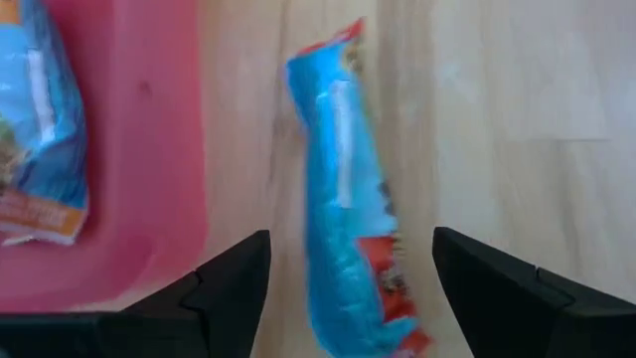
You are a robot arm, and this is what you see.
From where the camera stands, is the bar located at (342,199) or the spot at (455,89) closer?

the bar located at (342,199)

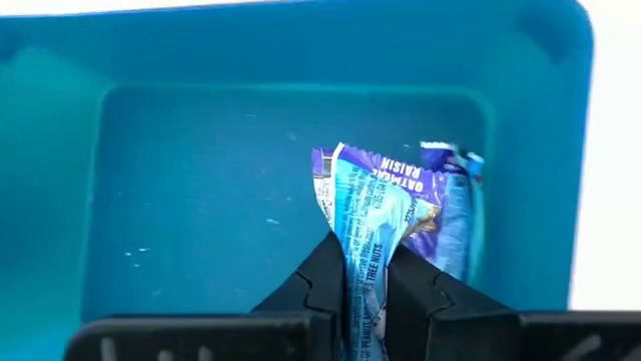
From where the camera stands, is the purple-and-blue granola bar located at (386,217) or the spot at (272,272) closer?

the purple-and-blue granola bar located at (386,217)

